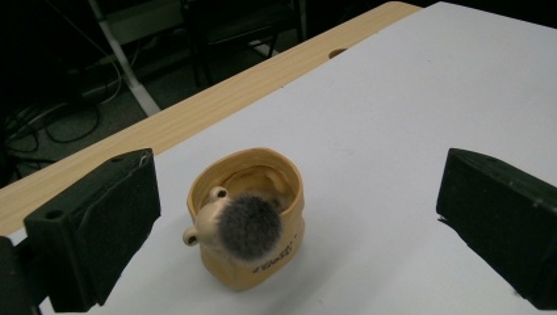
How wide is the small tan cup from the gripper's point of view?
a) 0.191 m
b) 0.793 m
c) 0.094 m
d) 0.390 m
c
